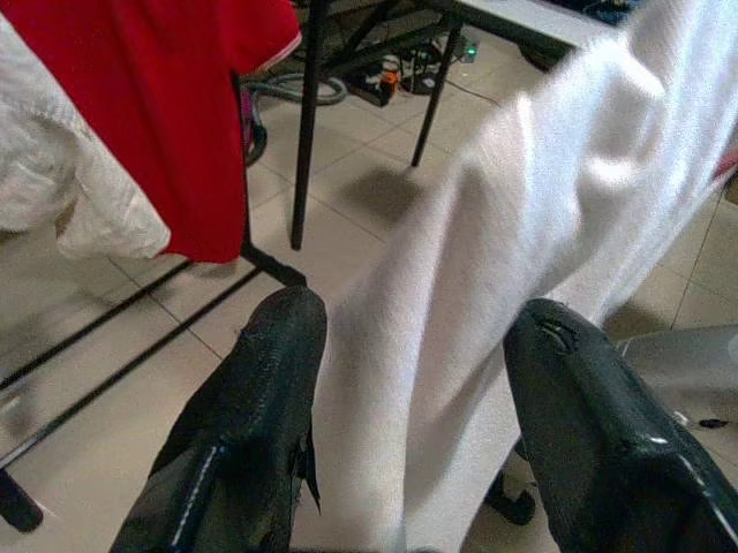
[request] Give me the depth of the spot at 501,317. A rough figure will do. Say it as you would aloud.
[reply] Nine centimetres.
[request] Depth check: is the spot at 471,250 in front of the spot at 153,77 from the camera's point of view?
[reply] Yes.
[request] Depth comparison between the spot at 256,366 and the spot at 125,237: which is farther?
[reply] The spot at 125,237.
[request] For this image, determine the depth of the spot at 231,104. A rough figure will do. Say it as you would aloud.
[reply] Seventy-three centimetres.
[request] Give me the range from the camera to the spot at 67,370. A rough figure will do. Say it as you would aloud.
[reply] Eighty-eight centimetres.
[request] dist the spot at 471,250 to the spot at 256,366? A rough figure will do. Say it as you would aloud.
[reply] Four centimetres.
